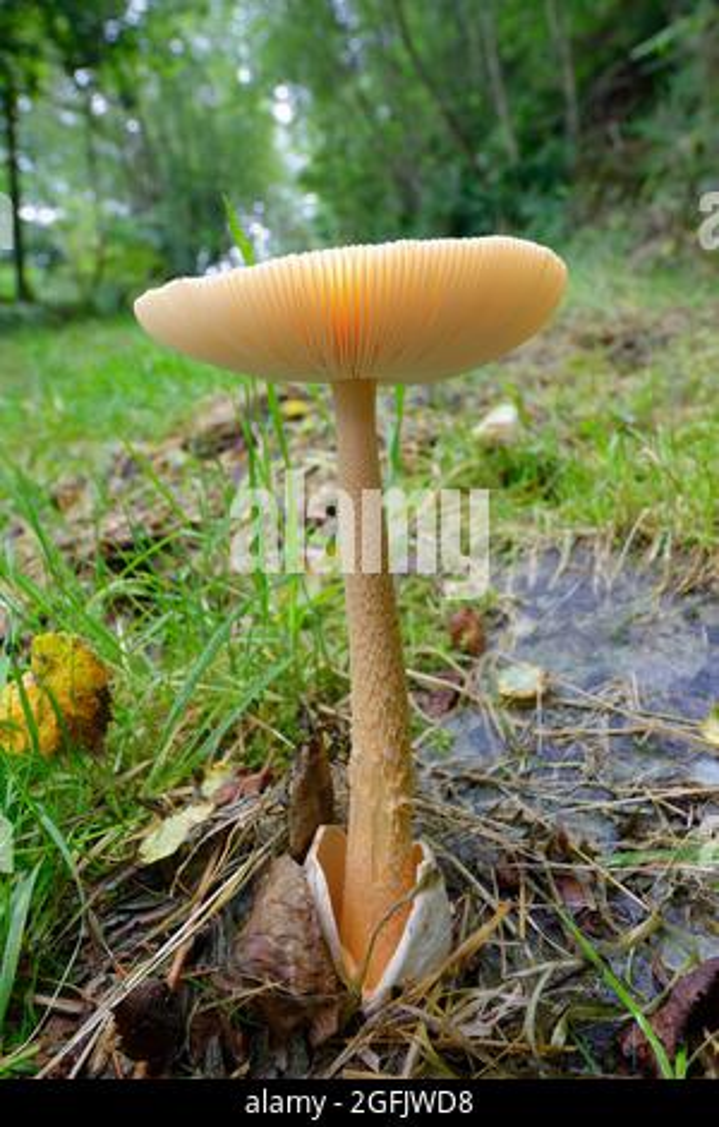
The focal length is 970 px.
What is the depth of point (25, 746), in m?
0.22
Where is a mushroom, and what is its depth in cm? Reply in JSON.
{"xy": [365, 351], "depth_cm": 20.1}
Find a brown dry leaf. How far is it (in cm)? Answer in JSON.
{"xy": [288, 957], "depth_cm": 19.0}
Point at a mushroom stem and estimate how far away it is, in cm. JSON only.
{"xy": [372, 706], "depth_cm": 21.1}
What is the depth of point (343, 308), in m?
0.18
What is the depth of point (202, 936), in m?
0.21
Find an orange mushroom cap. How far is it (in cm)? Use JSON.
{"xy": [365, 308], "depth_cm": 18.3}
